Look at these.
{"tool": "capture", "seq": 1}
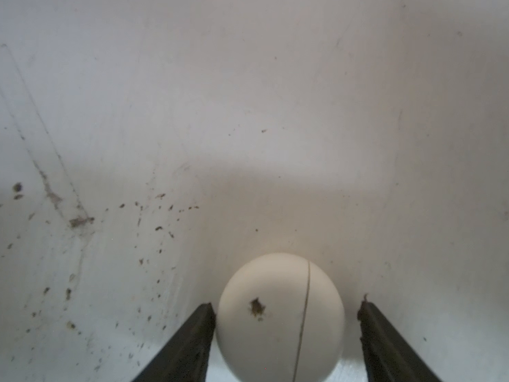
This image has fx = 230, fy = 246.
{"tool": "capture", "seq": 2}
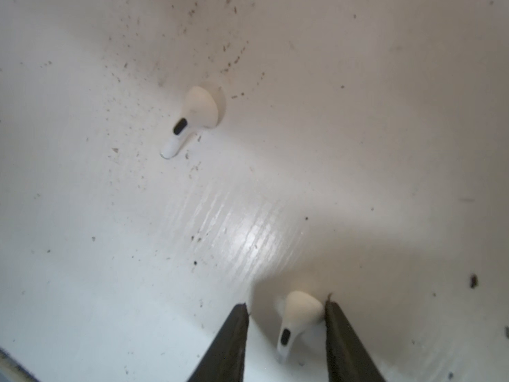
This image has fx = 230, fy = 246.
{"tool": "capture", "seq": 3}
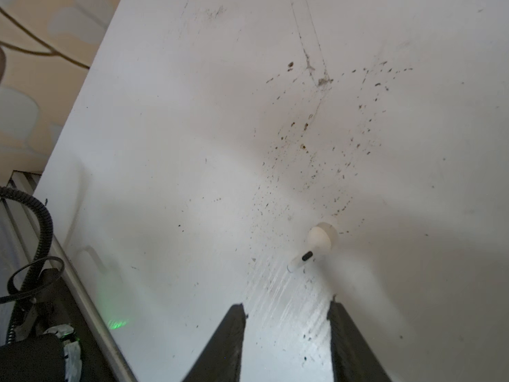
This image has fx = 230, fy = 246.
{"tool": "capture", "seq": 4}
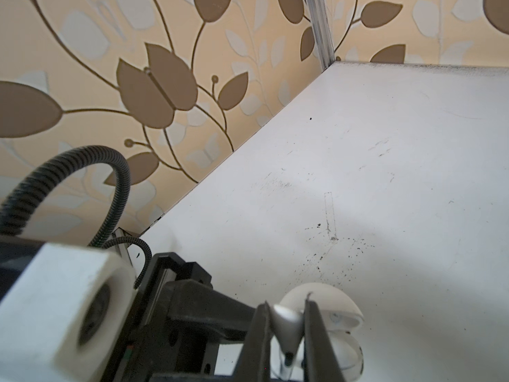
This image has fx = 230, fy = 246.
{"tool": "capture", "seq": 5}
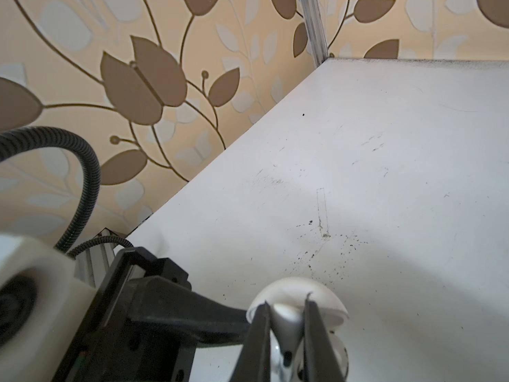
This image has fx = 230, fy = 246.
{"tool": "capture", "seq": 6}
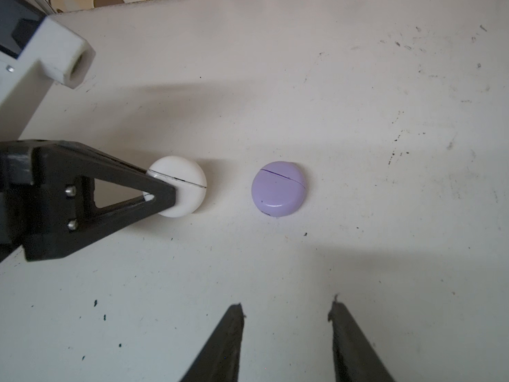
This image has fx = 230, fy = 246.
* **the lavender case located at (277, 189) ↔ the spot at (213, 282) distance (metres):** 0.090
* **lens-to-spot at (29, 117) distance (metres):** 0.182
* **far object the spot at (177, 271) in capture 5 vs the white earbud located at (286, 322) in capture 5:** spot at (177, 271) in capture 5
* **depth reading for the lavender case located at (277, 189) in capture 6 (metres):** 0.198
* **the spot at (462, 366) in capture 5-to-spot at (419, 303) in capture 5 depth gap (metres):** 0.039
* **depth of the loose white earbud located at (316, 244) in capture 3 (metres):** 0.137
